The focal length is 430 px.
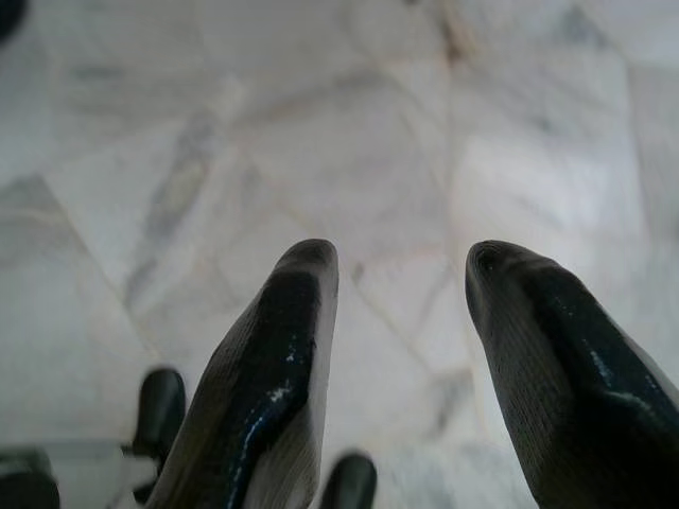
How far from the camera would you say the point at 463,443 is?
62.3 centimetres

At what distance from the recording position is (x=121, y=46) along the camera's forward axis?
0.908 meters

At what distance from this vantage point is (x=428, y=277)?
697 mm

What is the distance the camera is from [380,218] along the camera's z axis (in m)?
0.748

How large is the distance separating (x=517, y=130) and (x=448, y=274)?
1.102ft

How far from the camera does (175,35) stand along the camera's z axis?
35.71 inches

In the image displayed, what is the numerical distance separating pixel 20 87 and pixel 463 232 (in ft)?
3.097

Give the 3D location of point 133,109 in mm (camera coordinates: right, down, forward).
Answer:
(-411, -277, 865)

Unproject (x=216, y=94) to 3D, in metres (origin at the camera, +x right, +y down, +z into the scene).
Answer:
(-0.241, -0.305, 0.861)

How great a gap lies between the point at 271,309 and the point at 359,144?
77.9 centimetres

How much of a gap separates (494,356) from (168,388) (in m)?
0.665

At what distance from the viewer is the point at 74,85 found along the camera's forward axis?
2.924 ft

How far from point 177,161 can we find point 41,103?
1.111 feet

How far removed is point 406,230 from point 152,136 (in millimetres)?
530

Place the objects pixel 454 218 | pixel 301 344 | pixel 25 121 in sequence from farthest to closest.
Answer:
pixel 25 121, pixel 454 218, pixel 301 344

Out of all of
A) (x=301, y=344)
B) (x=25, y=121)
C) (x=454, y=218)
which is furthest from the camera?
(x=25, y=121)

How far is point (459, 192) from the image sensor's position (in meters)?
0.770

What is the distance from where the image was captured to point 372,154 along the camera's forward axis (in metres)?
0.807

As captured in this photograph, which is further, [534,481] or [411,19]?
[411,19]

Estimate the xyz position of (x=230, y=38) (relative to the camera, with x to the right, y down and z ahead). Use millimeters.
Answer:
(-223, -436, 897)

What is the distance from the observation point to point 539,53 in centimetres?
85.6
